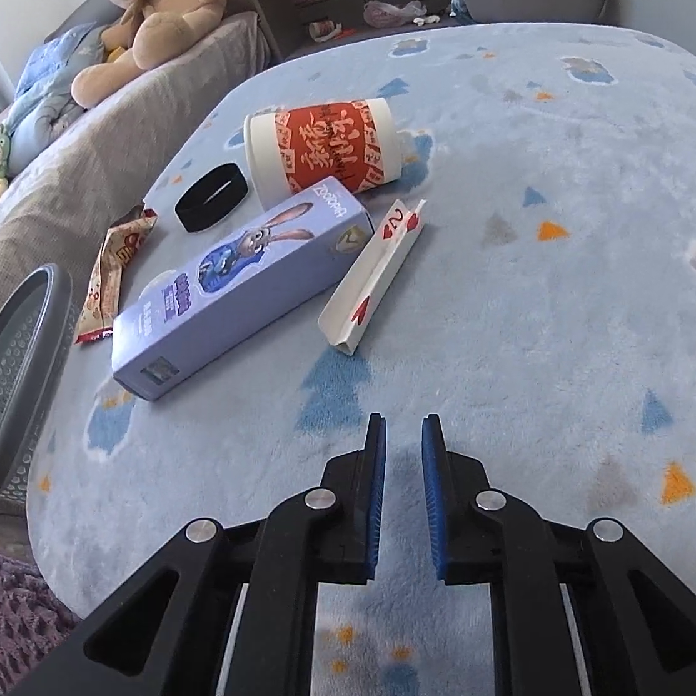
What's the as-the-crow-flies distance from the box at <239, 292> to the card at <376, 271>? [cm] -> Roughly 6.4 cm.
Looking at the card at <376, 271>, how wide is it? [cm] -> 1.9 cm or so.
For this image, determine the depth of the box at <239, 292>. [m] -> Estimated at 0.161 m.
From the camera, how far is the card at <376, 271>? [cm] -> 17.4 cm or so.
